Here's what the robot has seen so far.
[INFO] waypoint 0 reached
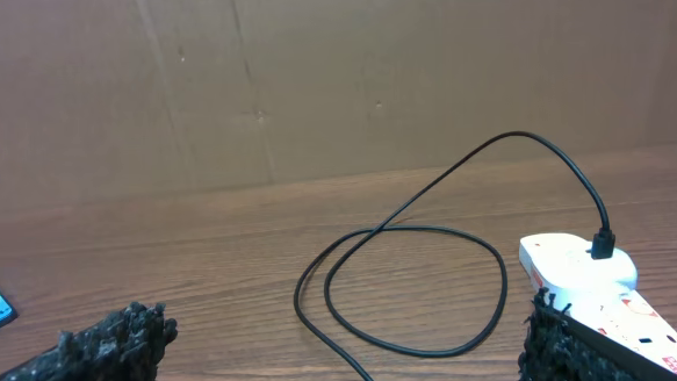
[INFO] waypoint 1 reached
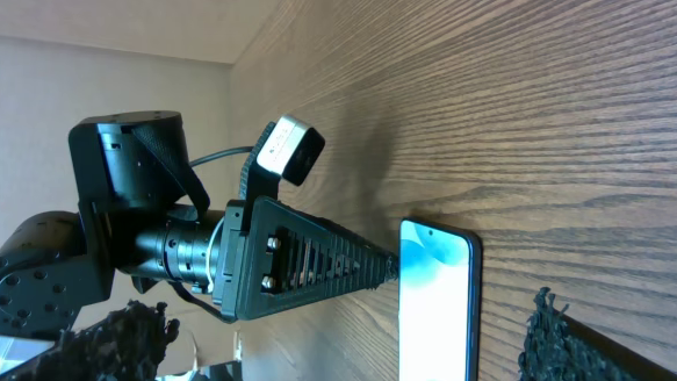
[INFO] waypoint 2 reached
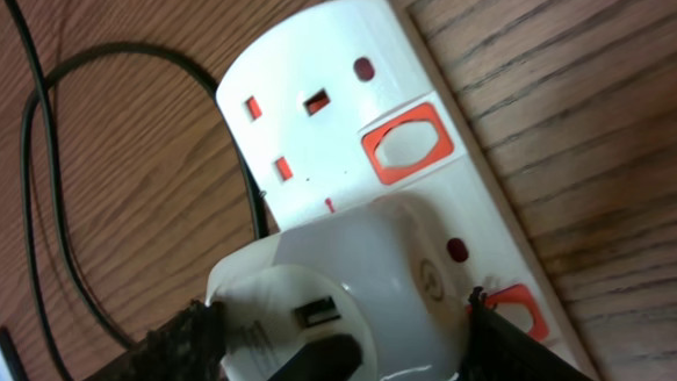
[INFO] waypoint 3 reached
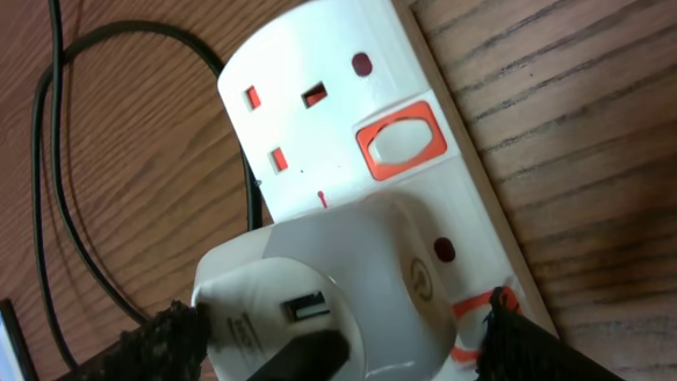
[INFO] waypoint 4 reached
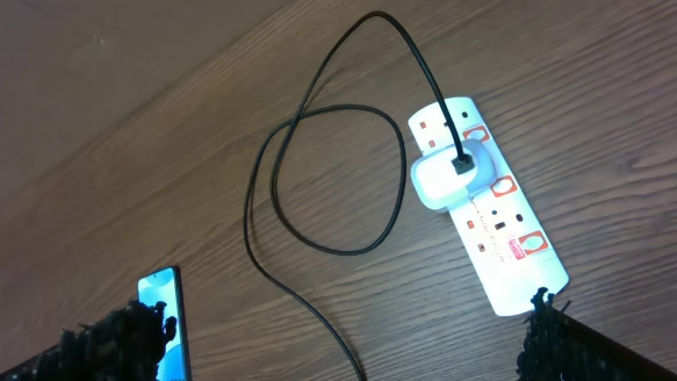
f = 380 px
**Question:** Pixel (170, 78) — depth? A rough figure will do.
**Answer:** 59cm

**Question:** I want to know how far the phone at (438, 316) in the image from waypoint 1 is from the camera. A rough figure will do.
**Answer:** 25cm

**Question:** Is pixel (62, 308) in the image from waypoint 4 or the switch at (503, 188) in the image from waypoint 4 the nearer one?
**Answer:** the switch at (503, 188) in the image from waypoint 4

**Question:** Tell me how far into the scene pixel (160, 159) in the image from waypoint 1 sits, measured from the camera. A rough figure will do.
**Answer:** 25cm

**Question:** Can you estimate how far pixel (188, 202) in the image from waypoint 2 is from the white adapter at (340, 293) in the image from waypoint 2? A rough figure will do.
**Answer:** 13cm

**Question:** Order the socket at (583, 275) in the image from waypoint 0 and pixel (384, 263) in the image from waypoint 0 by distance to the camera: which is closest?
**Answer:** the socket at (583, 275) in the image from waypoint 0

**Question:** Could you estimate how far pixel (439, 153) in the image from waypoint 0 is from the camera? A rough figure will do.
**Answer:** 61cm

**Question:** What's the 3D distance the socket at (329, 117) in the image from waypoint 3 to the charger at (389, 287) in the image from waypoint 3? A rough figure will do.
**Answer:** 5cm

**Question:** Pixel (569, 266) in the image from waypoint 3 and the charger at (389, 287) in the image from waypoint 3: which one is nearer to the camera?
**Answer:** the charger at (389, 287) in the image from waypoint 3

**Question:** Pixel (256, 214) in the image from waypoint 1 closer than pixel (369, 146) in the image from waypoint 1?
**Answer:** yep

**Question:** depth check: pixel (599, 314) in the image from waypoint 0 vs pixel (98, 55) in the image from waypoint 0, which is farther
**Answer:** pixel (98, 55) in the image from waypoint 0

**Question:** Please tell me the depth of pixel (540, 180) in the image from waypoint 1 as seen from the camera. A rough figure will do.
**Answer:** 19cm

